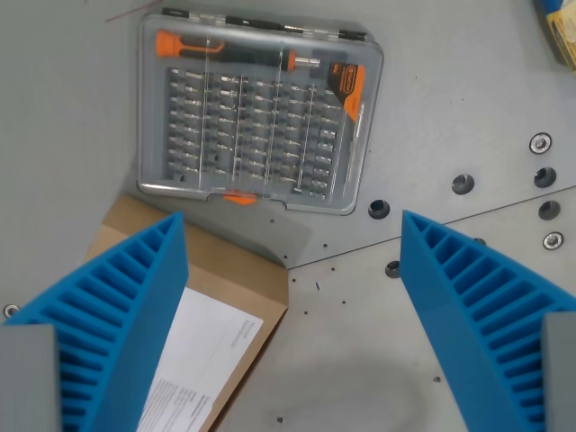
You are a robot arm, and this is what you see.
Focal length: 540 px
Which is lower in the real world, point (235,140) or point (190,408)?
Point (235,140).
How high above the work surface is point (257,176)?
1.9 cm.
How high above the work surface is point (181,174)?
1.7 cm.
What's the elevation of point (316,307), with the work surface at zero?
0.0 cm.
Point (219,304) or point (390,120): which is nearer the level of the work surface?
Point (390,120).
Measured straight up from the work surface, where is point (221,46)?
1.9 cm.
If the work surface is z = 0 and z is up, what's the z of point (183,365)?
6.2 cm.
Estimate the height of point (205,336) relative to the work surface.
6.3 cm.
